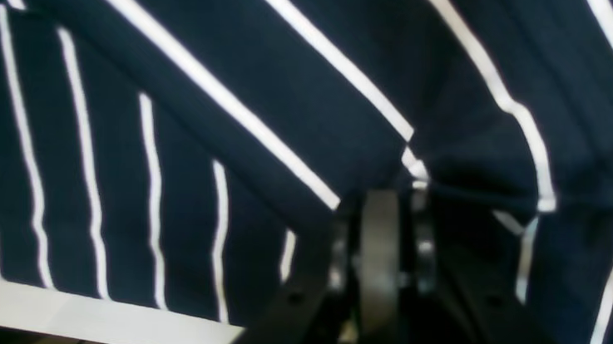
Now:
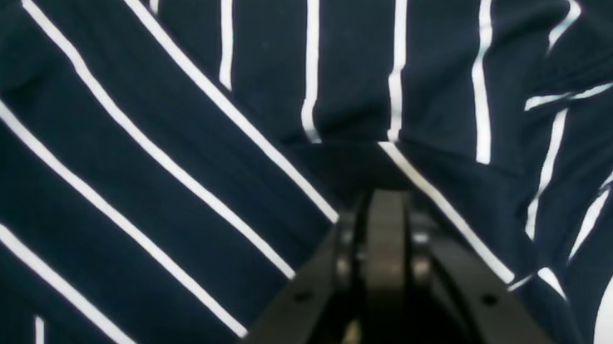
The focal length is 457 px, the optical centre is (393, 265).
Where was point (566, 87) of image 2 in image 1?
out of view
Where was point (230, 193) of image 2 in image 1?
out of view
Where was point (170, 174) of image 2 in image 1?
out of view
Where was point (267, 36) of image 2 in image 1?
out of view
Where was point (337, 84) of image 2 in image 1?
out of view
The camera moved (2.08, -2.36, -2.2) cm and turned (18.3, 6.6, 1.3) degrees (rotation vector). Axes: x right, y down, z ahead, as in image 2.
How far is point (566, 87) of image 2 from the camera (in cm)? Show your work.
Same point in image 1: out of view, so can't triangulate
Depth by eye ≈ 14.2 cm
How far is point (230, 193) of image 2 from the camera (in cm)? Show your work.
Same point in image 1: out of view, so can't triangulate
Depth by eye ≈ 15.1 cm
